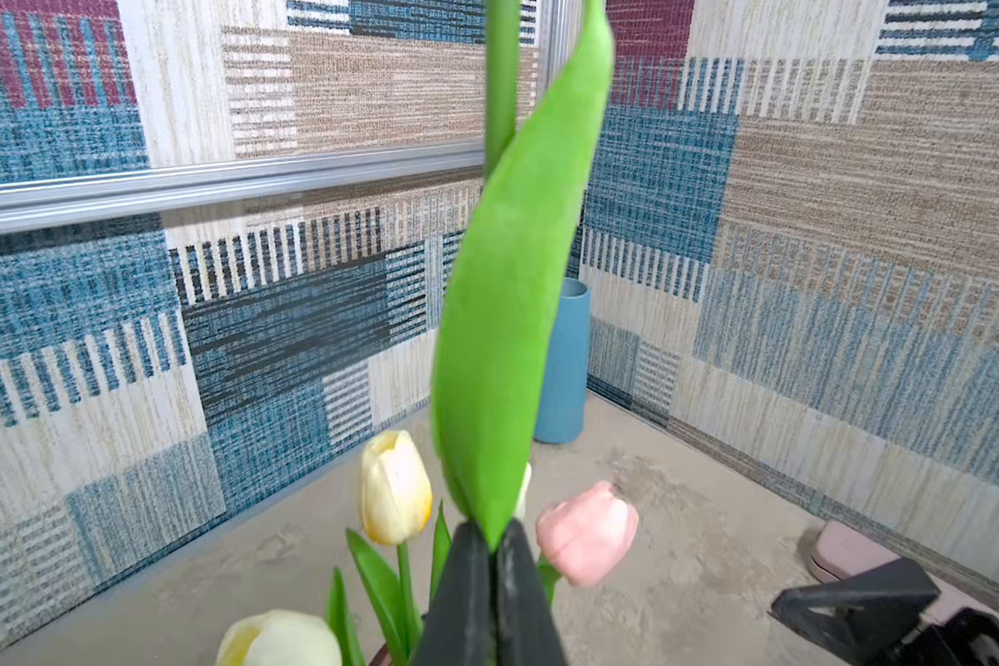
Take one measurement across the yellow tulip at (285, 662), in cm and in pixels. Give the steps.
Real size ≈ 4.1 cm
Endpoints: (215, 662), (341, 662)
Size in pixels = 341 - 215 = 126 px
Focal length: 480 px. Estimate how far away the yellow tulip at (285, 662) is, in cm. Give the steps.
Distance = focal length * real size / size in pixels = 480 * 4.1 / 126 = 15.6 cm
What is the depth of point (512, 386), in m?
0.08
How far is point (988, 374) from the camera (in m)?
0.50
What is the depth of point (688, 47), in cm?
62.9
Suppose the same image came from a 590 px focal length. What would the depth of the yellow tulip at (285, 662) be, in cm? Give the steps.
Distance = focal length * real size / size in pixels = 590 * 4.1 / 126 = 19.2 cm
